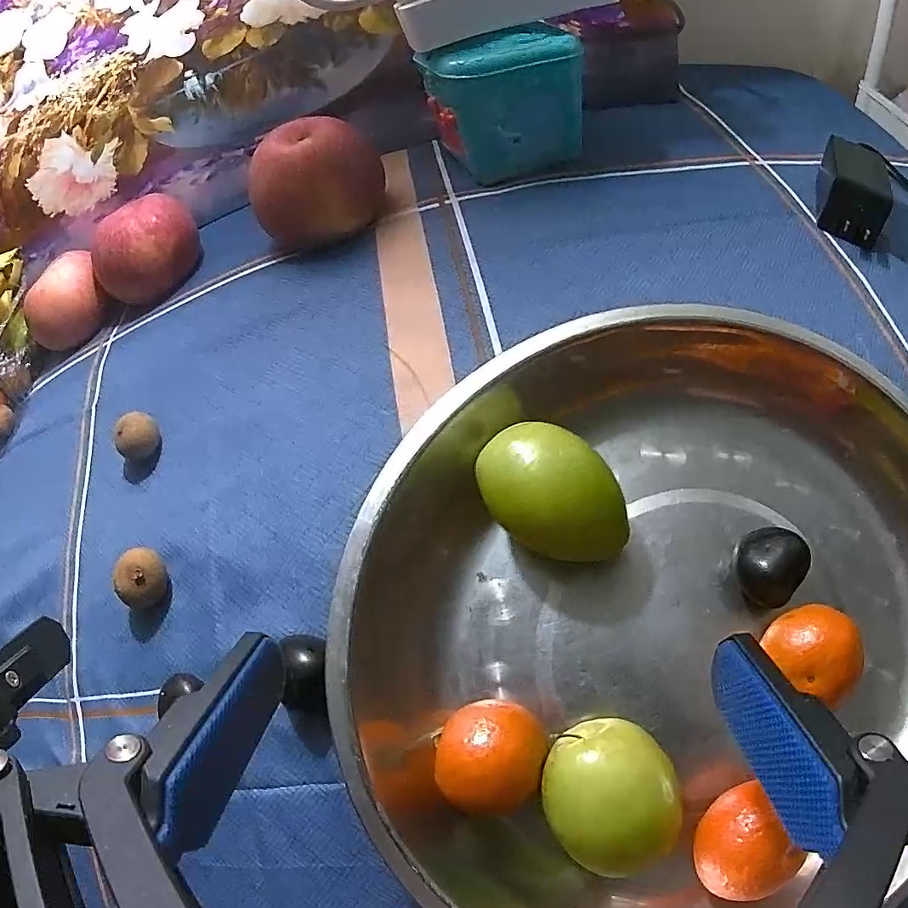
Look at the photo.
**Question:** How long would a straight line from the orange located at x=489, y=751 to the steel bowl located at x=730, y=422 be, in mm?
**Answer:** About 148 mm.

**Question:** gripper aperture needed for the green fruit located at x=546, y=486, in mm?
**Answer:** About 38 mm.

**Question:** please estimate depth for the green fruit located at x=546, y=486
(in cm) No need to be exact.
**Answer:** About 16 cm.

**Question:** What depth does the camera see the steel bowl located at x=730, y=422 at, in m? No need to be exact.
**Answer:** About 0.19 m.

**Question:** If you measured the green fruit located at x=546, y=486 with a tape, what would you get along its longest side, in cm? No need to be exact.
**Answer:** About 5 cm.

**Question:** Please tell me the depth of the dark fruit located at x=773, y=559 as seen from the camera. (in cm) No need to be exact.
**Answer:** About 15 cm.

